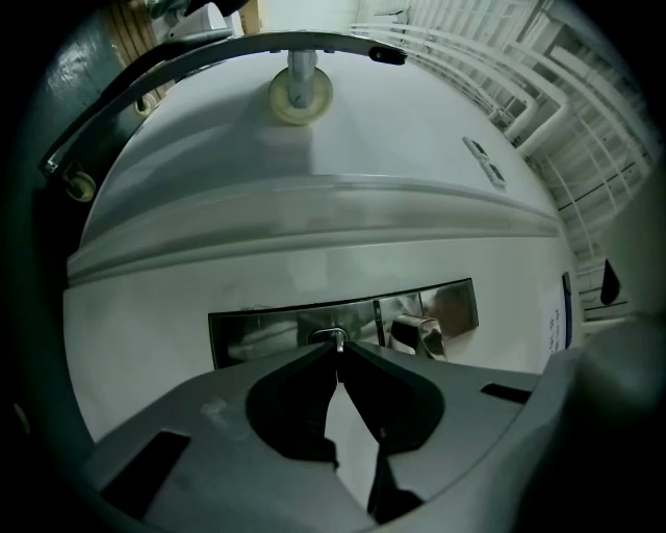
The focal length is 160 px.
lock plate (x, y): column 260, row 326
